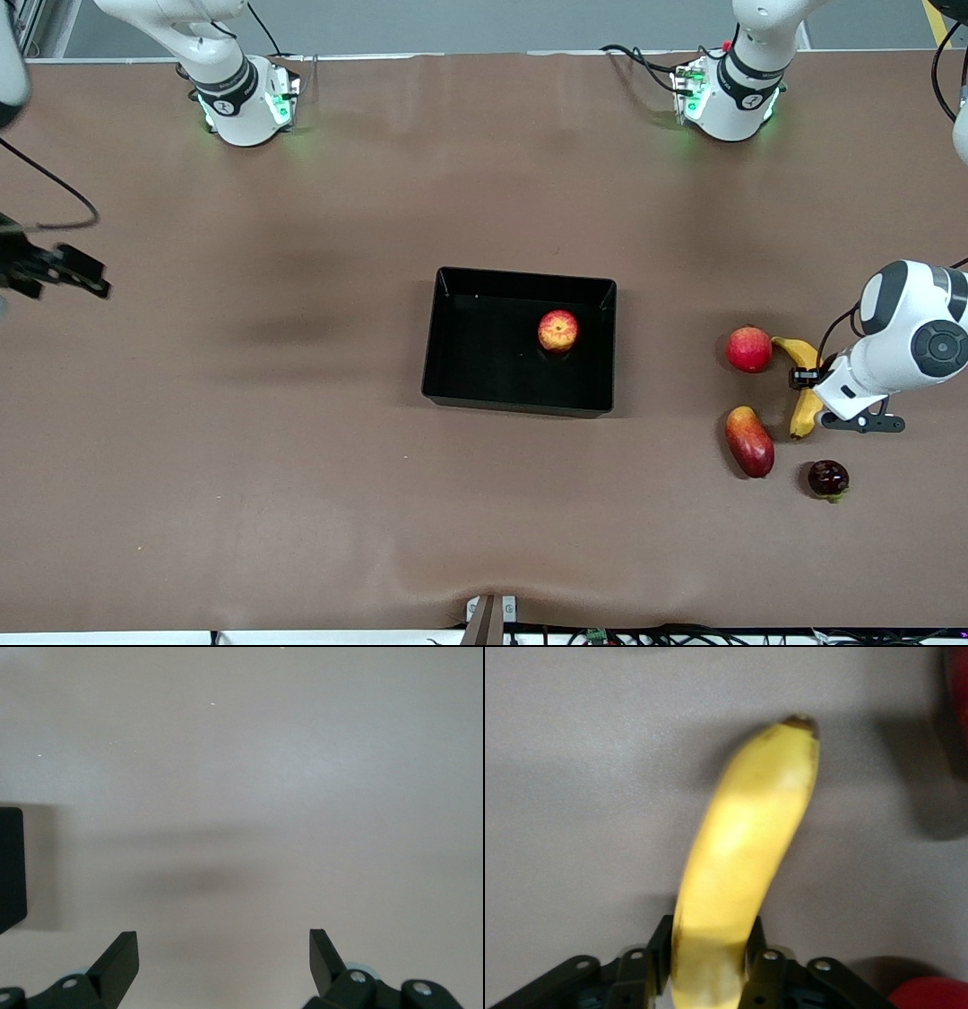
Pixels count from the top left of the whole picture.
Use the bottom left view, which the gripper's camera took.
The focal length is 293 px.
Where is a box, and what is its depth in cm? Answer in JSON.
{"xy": [10, 865], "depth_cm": 52.2}
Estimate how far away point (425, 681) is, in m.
0.474
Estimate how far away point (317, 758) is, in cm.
50.1
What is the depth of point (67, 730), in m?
0.515
